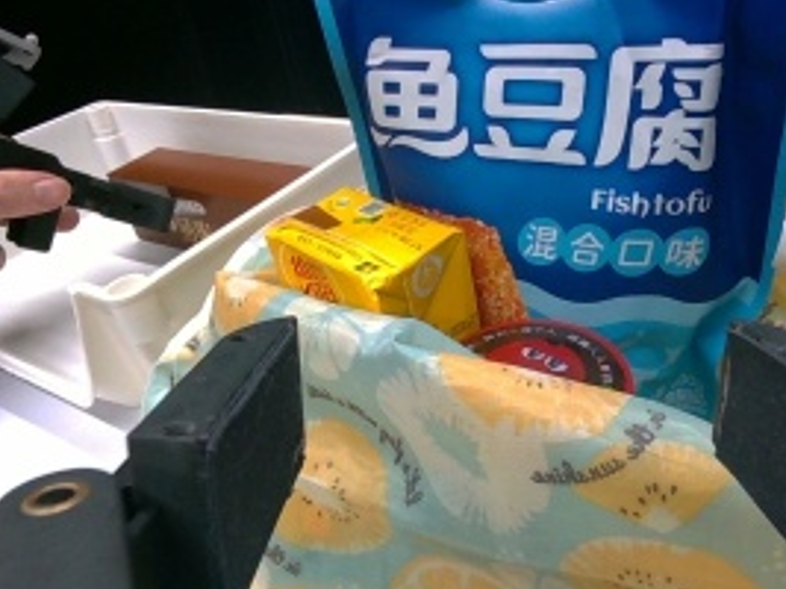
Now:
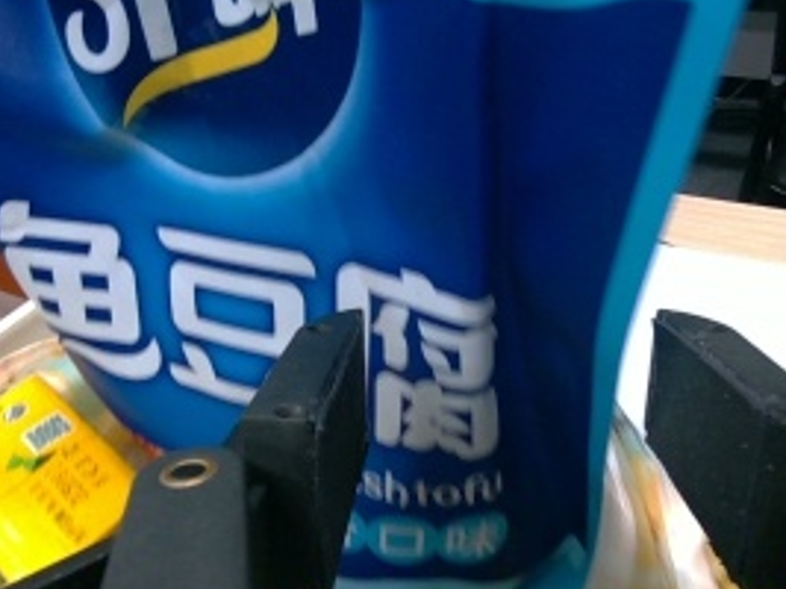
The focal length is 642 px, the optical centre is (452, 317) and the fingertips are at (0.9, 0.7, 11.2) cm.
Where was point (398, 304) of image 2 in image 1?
[658, 62]
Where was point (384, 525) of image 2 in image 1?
[625, 240]
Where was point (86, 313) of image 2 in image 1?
[419, 113]
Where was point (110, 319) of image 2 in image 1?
[435, 115]
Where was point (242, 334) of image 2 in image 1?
[537, 109]
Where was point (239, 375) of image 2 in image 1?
[531, 140]
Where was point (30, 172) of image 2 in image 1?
[397, 16]
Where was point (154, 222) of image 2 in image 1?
[478, 42]
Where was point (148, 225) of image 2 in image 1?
[473, 44]
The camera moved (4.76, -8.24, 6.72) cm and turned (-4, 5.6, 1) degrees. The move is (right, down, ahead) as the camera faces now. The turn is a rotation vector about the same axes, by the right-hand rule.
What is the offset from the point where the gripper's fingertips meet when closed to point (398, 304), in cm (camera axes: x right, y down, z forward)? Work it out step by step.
In image 1: (658, 62)
Lens distortion: small
Corrected for the turn = (658, 62) rotated by (4, -5.6, -1) degrees = (591, 13)
Parallax in y = 13 - 304 = -291 px
Pixels from centre = 13 - 317 = -304 px
Depth = (focal length * move down - pixels from centre * move ahead) / parallax = (642 * (-8.24) - (-304) * 6.72) / (-291) = (-5290.08 - (-2042.88)) / (-291) = -3247.2 / (-291) = 11.2 cm
Right of the camera = (x - centre x) * depth / focal length = (398 - 452) * 11.2 / 642 = -0.9 cm
Down from the camera = (y - centre y) * depth / focal length = (304 - 317) * 11.2 / 642 = -0.2 cm
Offset = (right, down, depth) - fingertips = (-0.9, -0.2, 11.2) - (0.9, 0.7, 11.2) = (-1.8, -0.9, 0.0) cm
Between the fingers? yes
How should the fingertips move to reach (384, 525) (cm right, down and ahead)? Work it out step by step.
In image 1: (625, 240)
Lens distortion: small
Corrected for the turn = (625, 240) rotated by (4, -5.6, -1) degrees = (559, 194)
Parallax in y = 194 - 525 = -331 px
Pixels from centre = 194 - 317 = -123 px
Depth = (focal length * move down - pixels from centre * move ahead) / parallax = (642 * (-8.24) - (-123) * 6.72) / (-331) = (-5290.08 - (-826.56)) / (-331) = -4463.52 / (-331) = 13.5 cm
Right of the camera = (x - centre x) * depth / focal length = (384 - 452) * 13.5 / 642 = -1.4 cm
Down from the camera = (y - centre y) * depth / focal length = (525 - 317) * 13.5 / 642 = 4.4 cm
Offset = (right, down, depth) - fingertips = (-1.4, 4.4, 13.5) - (0.9, 0.7, 11.2) = (-2.3, 3.7, 2.3) cm
Between the fingers? no
